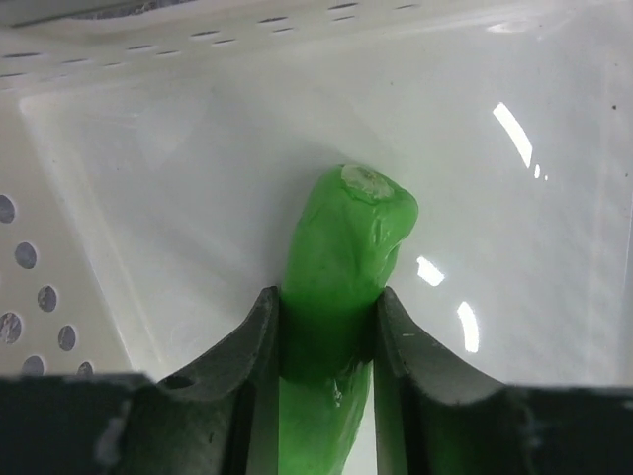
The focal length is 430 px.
Which is closer: the spot at (67,287), the spot at (536,101)? -> the spot at (536,101)
Looking at this photo, what's the depth of the spot at (66,191) (inches)? Roughly is fine. -> 6 in
Tell me the distance between the spot at (66,191) and the spot at (580,338). Use inches. Roughly is fine. -> 7 in
